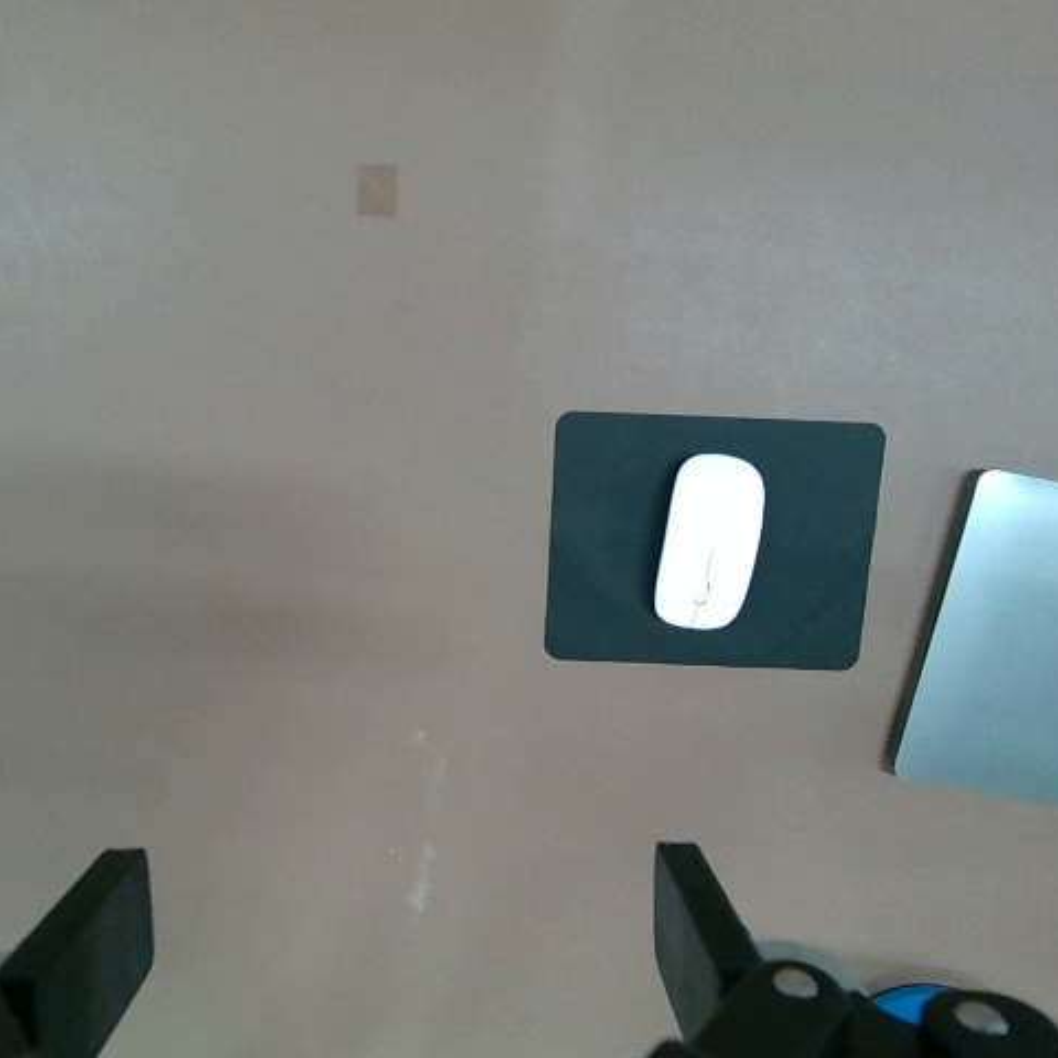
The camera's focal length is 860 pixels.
After turning the printed photo 180 degrees, which side of the mouse is the silver laptop on, left or right?
Left
A tight bounding box around the mouse must grow to also include the silver laptop. Which side edge has to be pushed outward, the right or left one?
Right
